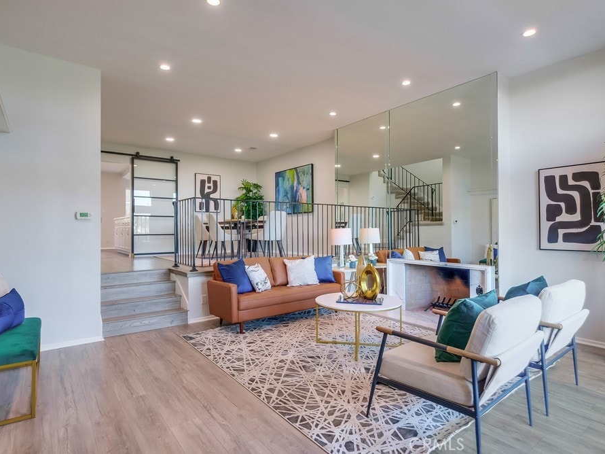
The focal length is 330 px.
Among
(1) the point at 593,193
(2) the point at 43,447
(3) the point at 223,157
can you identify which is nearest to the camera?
(2) the point at 43,447

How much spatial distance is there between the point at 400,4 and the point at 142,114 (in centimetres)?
451

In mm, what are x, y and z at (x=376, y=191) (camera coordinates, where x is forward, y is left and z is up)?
(5652, -1274, 610)

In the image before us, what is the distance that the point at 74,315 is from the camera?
12.5 ft

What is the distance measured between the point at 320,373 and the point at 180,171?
7.08 m

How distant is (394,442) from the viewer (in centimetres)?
194

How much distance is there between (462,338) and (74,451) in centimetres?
232

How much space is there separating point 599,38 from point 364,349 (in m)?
3.97

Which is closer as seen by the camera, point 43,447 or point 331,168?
point 43,447

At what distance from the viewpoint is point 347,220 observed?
6.34 m

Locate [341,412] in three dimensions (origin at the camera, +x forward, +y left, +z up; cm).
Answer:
(227, -27, -127)

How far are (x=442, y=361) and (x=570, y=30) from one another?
11.3 feet

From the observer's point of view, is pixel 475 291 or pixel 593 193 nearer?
pixel 593 193

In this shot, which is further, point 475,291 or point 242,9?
point 475,291

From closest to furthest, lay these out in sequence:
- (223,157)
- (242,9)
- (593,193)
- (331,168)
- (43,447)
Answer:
(43,447)
(242,9)
(593,193)
(331,168)
(223,157)

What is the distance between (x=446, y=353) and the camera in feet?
6.51

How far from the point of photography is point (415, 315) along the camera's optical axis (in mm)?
4691

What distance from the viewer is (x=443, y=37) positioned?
3292mm

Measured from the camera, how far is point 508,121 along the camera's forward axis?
4.17 metres

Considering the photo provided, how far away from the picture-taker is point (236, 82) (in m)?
4.38

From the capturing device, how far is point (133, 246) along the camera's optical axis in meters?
7.97

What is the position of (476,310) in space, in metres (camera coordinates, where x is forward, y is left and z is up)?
(1.91, -1.02, -0.49)

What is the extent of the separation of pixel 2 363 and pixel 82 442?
0.78 metres
